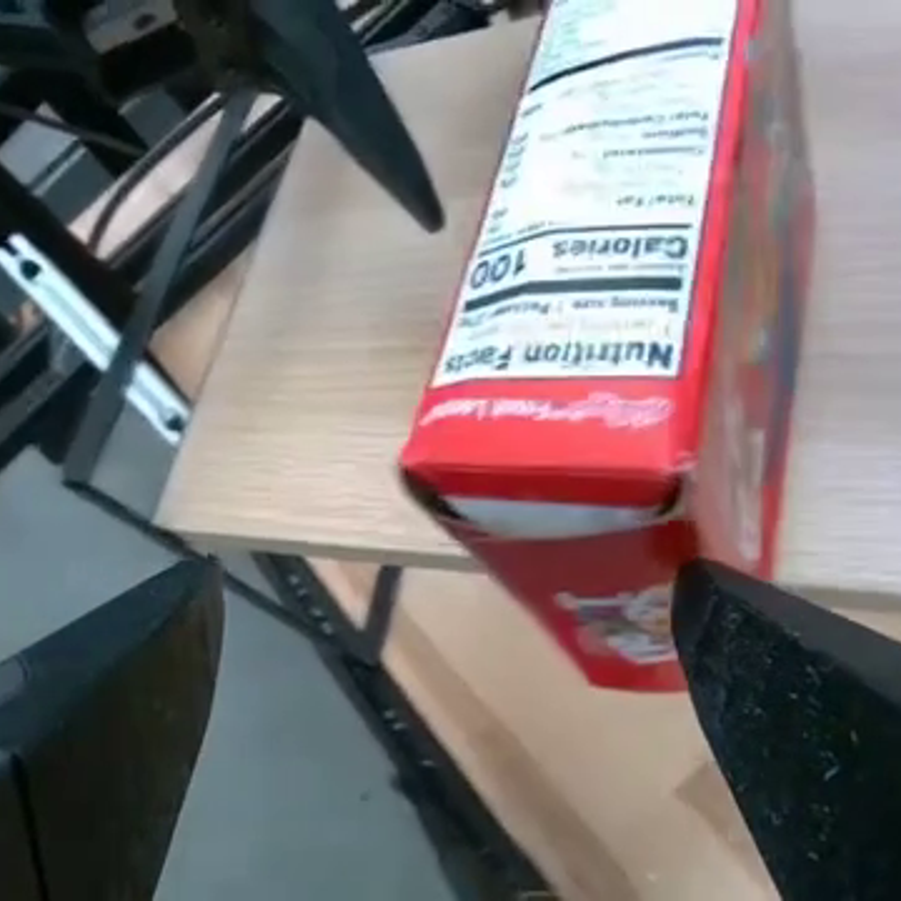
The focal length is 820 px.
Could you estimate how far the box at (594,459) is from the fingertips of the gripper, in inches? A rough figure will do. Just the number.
1
